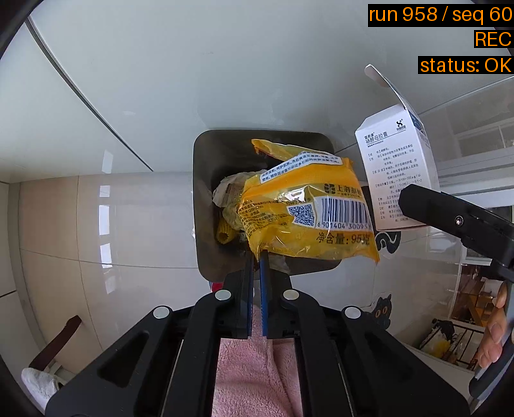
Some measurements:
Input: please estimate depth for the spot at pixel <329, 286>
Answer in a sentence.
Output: Relative to the camera, the spot at pixel <329, 286> sits at a depth of 65.9 cm.
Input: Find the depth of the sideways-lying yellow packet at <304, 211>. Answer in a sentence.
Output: In camera coordinates, the sideways-lying yellow packet at <304, 211> has a depth of 10.1 cm.
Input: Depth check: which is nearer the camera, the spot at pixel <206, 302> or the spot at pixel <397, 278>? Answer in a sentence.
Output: Looking at the spot at pixel <206, 302> and the spot at pixel <397, 278>, the camera sits closer to the spot at pixel <206, 302>.
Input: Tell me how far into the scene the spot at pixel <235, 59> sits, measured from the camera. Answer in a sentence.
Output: The camera is separated from the spot at pixel <235, 59> by 12.3 cm.
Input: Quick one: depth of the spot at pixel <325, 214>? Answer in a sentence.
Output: Measured from the camera, the spot at pixel <325, 214> is 9.6 cm away.
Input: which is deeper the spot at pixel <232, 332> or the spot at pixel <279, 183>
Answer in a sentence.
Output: Ranking the spot at pixel <232, 332> and the spot at pixel <279, 183> by depth, the farther comes out as the spot at pixel <279, 183>.
